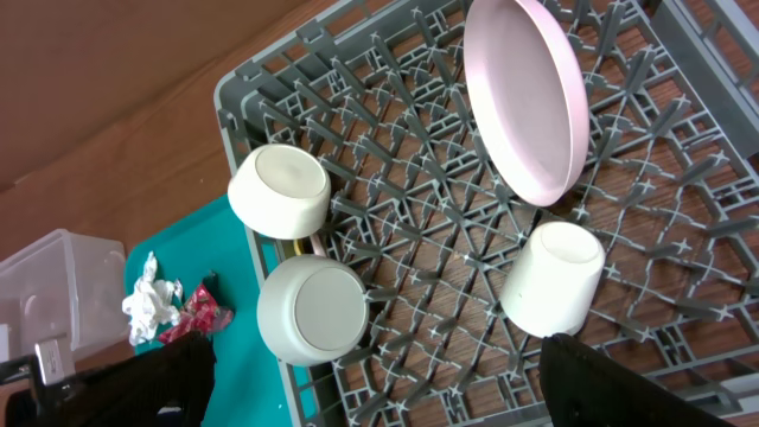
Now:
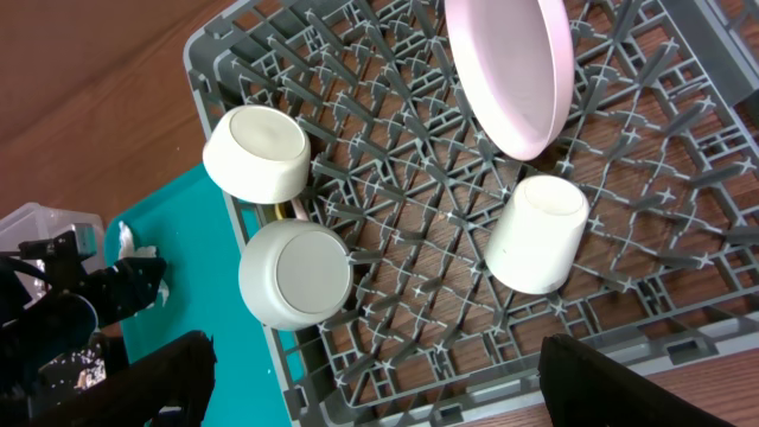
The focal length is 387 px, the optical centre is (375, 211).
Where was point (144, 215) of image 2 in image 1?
[166, 243]
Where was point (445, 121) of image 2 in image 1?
[462, 163]
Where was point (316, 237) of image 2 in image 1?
[334, 274]
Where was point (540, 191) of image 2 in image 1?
[556, 238]
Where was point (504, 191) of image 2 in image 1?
[520, 236]
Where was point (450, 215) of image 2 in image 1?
[466, 257]
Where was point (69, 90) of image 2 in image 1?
[103, 122]
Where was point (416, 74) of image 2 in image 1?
[435, 118]
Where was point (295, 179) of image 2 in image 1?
[315, 216]
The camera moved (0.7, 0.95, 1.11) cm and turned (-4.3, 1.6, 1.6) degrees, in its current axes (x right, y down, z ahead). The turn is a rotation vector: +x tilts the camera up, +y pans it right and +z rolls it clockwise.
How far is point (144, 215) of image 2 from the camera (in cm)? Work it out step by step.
Same point in image 1: (166, 243)
Lens distortion: small
With the camera's turn undone = (166, 243) rotated by (4.3, -1.6, -1.6) degrees = (153, 220)
Disparity in x = 153 - 144 = 9 px, too small to triangulate
Depth by eye ≈ 59.5 cm
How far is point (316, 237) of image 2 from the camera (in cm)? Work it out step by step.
Same point in image 1: (334, 274)
Lens distortion: small
With the camera's turn undone = (334, 274) rotated by (4.3, -1.6, -1.6) degrees = (325, 246)
Disparity in x = 325 - 316 = 9 px, too small to triangulate
Depth by eye ≈ 38.5 cm
